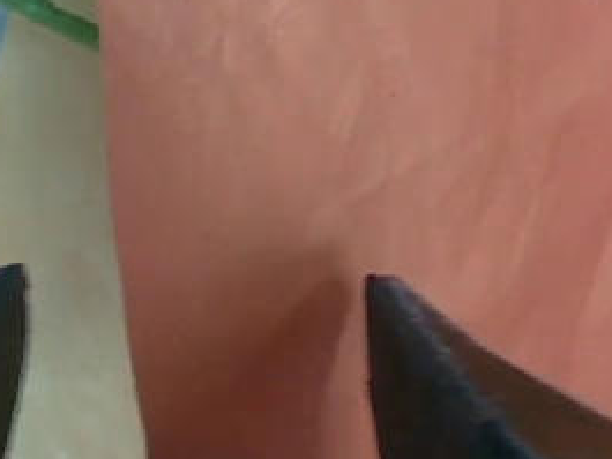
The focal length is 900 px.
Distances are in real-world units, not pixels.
The distance of pixel (419, 351) from pixel (15, 229) is about 11 centimeters.
The distance of pixel (172, 98) from pixel (12, 171) is about 6 centimeters.
The distance of pixel (566, 296) from pixel (10, 44) is about 13 centimeters.
Pixel (10, 44) has a depth from the camera of 18 centimeters.
